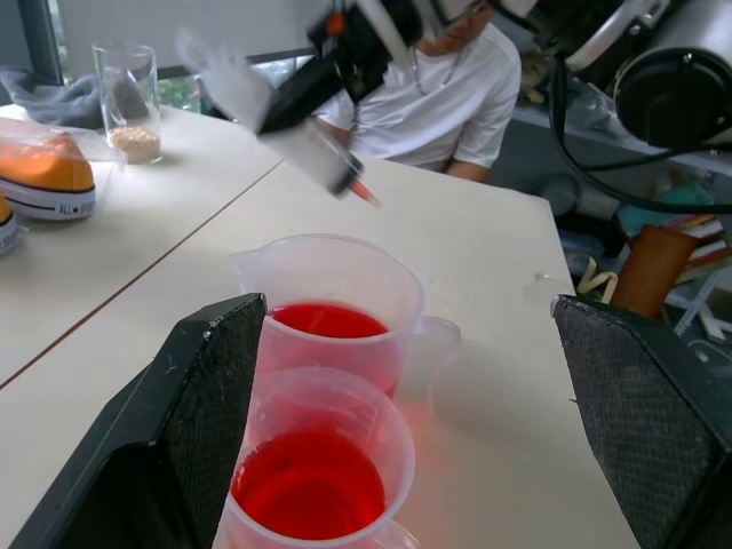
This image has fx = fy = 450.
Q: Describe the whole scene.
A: Two translucent plastic jugs holding red liquid stand on a white table between the dark jaws of a gripper. Beyond them, a robot arm holds a tilted white bottle with a red tip, and a person in a white shirt sits at the far side. A clear glass with some pale grains and an orange item in a plastic bag are on the left, and cluttered shelves are on the right.
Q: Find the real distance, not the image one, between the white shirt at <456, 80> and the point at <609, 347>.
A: 947 millimetres
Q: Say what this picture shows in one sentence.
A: A robot arm holds a tilted bottle above a white table where two plastic jugs of red liquid stand in front of a gripper.
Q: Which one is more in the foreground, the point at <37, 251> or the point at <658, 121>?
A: the point at <658, 121>
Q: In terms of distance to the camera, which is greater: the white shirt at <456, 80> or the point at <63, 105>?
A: the white shirt at <456, 80>
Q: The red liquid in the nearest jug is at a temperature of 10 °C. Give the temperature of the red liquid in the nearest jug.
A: 10 °C
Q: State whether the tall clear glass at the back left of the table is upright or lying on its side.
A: Upright
